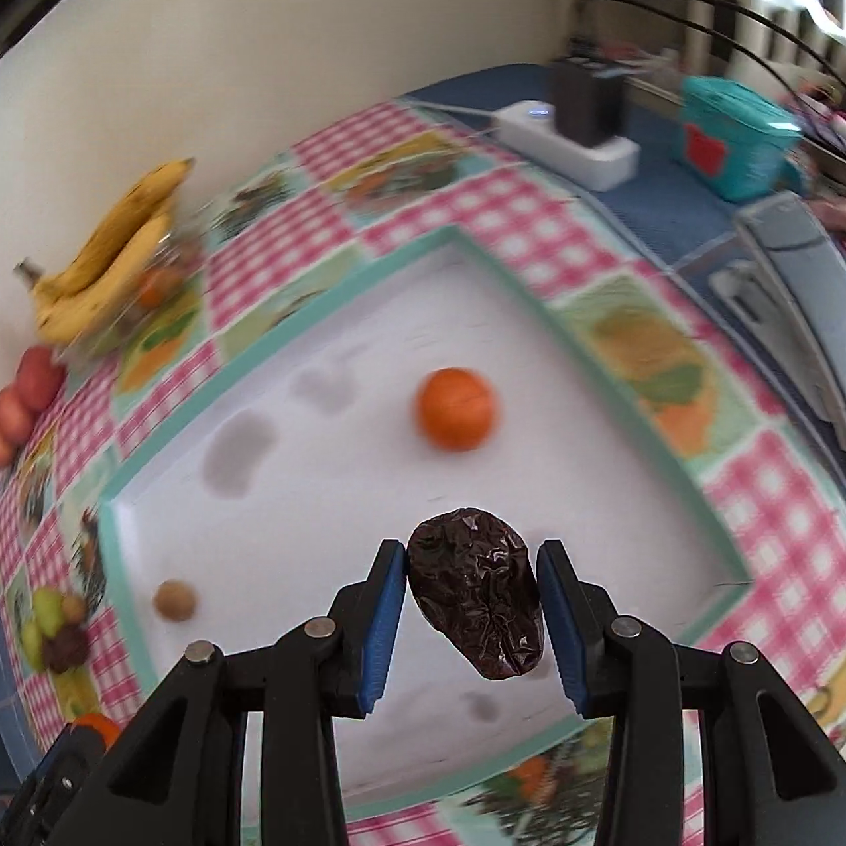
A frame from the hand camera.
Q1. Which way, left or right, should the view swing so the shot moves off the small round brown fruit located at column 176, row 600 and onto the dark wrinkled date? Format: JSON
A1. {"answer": "right"}

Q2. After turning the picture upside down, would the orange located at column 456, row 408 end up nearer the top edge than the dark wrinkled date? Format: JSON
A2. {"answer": "no"}

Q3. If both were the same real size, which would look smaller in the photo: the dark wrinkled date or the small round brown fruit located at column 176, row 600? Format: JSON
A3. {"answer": "the small round brown fruit"}

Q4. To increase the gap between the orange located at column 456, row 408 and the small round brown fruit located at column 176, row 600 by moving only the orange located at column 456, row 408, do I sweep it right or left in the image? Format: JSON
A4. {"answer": "right"}

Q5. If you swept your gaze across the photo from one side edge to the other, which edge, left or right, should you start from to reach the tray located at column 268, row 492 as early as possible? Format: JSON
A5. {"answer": "left"}

